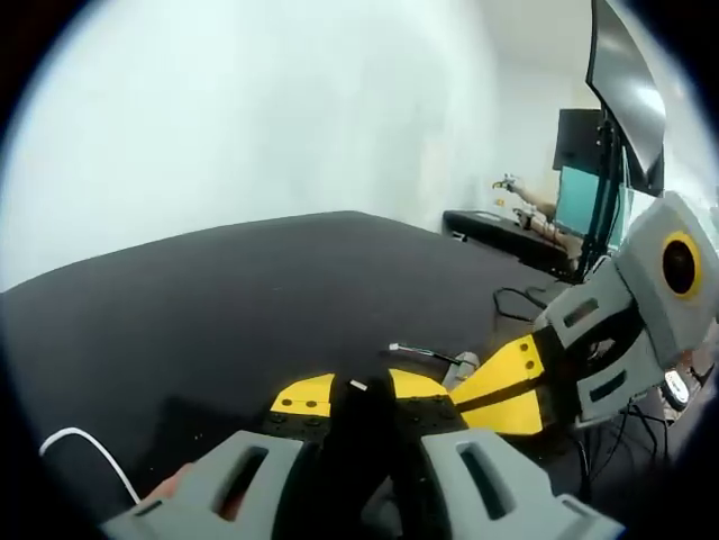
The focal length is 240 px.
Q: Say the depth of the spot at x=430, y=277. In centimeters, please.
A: 28.4 cm
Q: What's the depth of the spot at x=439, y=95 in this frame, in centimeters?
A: 71.7 cm
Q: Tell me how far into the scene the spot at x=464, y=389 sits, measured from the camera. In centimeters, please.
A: 9.3 cm
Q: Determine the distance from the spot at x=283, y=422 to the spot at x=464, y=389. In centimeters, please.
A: 7.8 cm
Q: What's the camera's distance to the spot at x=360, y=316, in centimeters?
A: 18.6 cm
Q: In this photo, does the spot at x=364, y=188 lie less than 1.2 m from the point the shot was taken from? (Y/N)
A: Y
